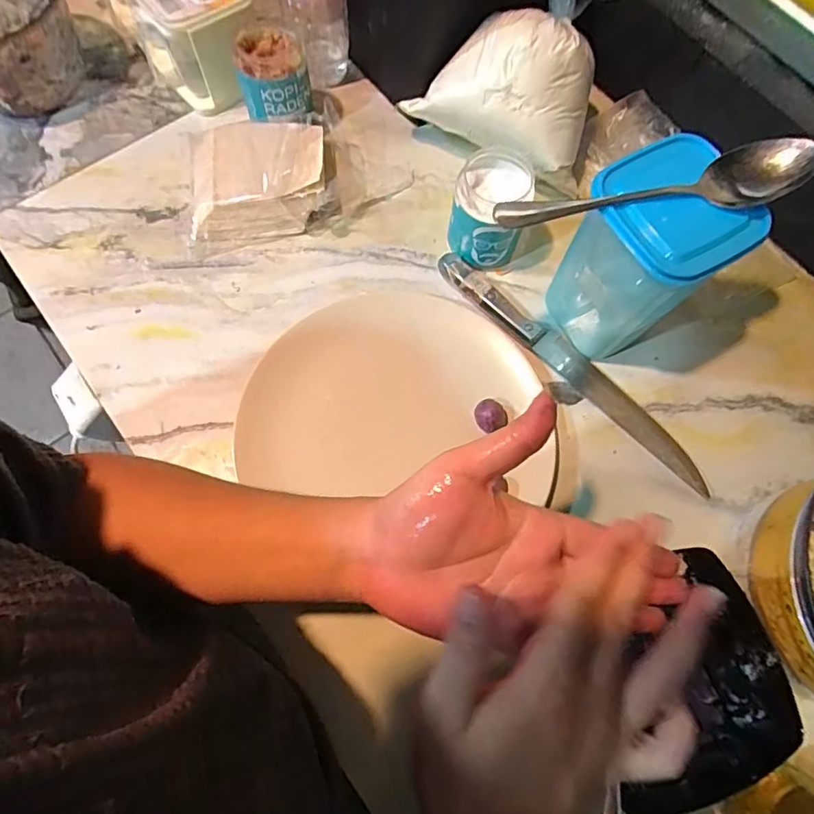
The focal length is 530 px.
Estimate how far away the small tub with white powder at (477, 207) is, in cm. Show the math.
Edges: (509, 153), (470, 266)
Physical span parallel to the image plane ≈ 10.6 cm
Apparent span = √((509 − 470)² + (266 − 153)²) = 120 px
Depth = focal length × physical span ÷ apparent span = 530 × 10.6 ÷ 120 = 46.8 cm
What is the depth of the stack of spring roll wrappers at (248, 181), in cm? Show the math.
Edges: (191, 181), (324, 181)
Physical span parallel to the image plane ≈ 12.2 cm
Apparent span = 324 − 191 = 133 px
Depth = focal length × physical span ÷ apparent span = 530 × 12.2 ÷ 133 = 48.6 cm
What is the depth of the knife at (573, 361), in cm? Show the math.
Edges: (442, 255), (701, 475)
Physical span parallel to the image plane ≈ 29.8 cm
Apparent span = √((701 − 442)² + (475 − 255)²) = 340 px
Depth = focal length × physical span ÷ apparent span = 530 × 29.8 ÷ 340 = 46.5 cm
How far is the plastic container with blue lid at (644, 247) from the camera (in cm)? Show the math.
Edges: (580, 352), (766, 206)
Physical span parallel to the image plane ≈ 18.6 cm
Apparent span = √((766 − 580)² + (352 − 206)²) = 236 px
Depth = focal length × physical span ÷ apparent span = 530 × 18.6 ÷ 236 = 41.8 cm
